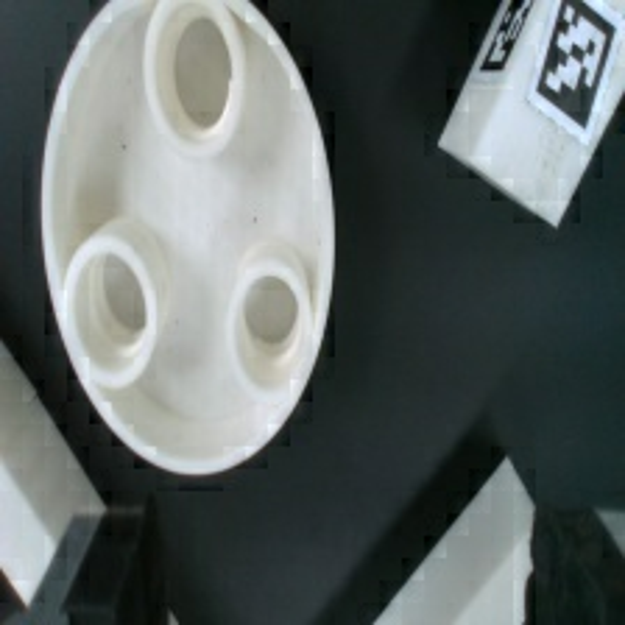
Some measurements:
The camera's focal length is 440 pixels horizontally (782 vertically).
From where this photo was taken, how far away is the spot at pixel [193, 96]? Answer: Its depth is about 0.172 meters.
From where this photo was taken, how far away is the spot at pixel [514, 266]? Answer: Its depth is about 0.195 meters.
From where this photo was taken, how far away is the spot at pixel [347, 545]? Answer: Its depth is about 0.214 meters.
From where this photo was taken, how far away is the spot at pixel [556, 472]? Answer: Its depth is about 0.213 meters.
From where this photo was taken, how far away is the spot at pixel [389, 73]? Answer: Its depth is about 0.179 meters.
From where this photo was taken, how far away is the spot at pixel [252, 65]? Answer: Its depth is about 0.167 meters.
